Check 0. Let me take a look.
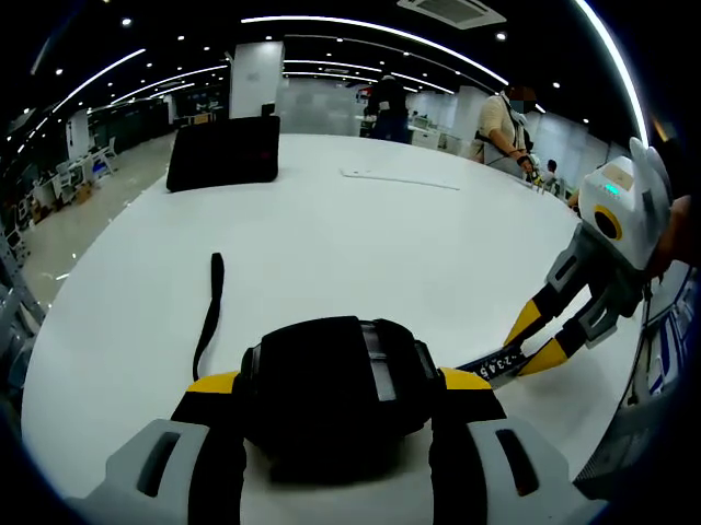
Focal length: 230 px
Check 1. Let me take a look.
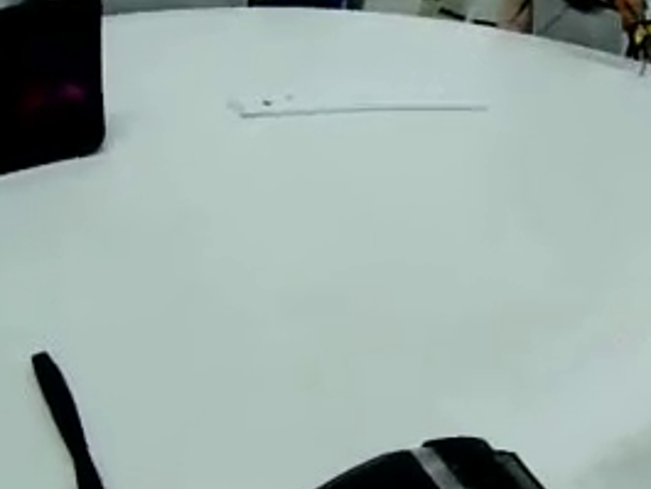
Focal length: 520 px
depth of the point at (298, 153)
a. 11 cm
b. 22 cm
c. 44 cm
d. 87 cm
c
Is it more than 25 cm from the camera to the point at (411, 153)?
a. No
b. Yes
b
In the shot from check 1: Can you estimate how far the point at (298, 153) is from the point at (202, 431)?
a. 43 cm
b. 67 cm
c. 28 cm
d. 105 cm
c
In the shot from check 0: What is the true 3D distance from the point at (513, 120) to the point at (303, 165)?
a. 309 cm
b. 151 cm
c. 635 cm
b
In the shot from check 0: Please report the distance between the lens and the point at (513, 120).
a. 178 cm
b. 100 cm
b
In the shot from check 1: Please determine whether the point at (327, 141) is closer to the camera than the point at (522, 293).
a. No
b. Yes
a
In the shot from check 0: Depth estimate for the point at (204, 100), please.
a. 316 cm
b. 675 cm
a
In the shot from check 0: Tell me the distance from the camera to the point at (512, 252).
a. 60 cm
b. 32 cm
b
